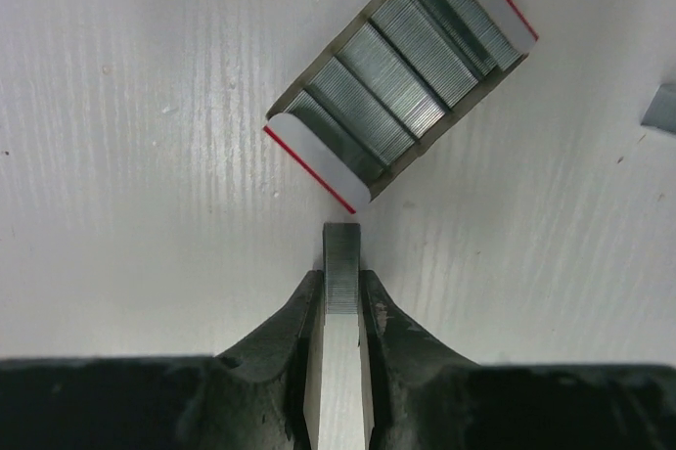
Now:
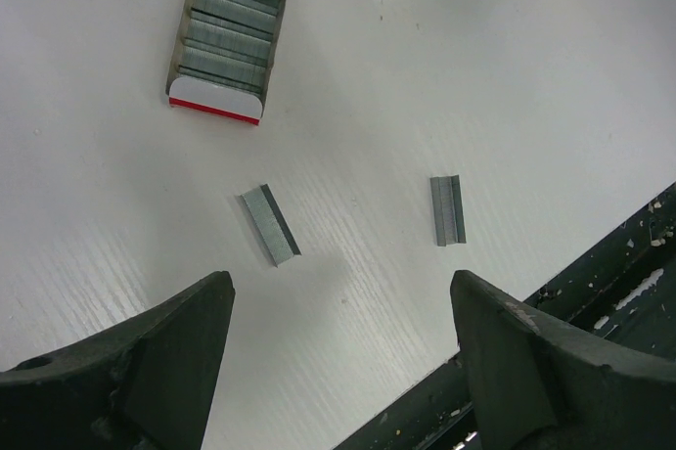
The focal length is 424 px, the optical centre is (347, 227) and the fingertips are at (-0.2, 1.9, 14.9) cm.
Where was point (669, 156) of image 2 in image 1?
out of view
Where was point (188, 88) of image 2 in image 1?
[289, 130]
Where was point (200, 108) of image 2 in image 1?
[293, 156]
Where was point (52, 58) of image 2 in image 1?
out of view
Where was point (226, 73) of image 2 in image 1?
[358, 125]
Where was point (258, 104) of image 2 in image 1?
[365, 192]
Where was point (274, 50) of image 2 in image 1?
[444, 129]
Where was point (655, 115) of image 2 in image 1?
out of view
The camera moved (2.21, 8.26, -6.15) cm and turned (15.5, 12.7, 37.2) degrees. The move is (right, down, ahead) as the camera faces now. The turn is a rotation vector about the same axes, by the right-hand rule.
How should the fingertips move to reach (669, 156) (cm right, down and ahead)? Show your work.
Same point in image 1: out of view, so can't triangulate
Depth by eye ≈ 28.0 cm
Right of the camera ≈ 21.6 cm
Down from the camera ≈ -4.8 cm
Offset = (right, down, depth) - fingertips = (21.6, -4.8, 28.0) - (-0.2, 1.9, 14.9) = (21.8, -6.7, 13.1) cm
Between the fingers? no
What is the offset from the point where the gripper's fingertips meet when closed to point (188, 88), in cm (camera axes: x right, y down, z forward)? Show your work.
Same point in image 1: (289, 130)
Lens distortion: small
With the camera's turn undone = (289, 130) rotated by (-15.5, -12.7, -37.2) degrees = (182, 325)
Shift in y = 325 - 88 = 237 px
Pixels from centre = 325 - 227 = 98 px
Depth = (focal length * move down - pixels from centre * move ahead) / shift = (424 * 8.26 - 98 * (-6.15)) / 237 = (3502.24 - (-602.7)) / 237 = 4104.94 / 237 = 17.3 cm
Right of the camera = (x - centre x) * depth / focal length = (188 - 347) * 17.3 / 424 = -6.5 cm
Down from the camera = (y - centre y) * depth / focal length = (88 - 227) * 17.3 / 424 = -5.7 cm
Offset = (right, down, depth) - fingertips = (-6.5, -5.7, 17.3) - (-0.2, 1.9, 14.9) = (-6.3, -7.6, 2.4) cm
Between the fingers? no
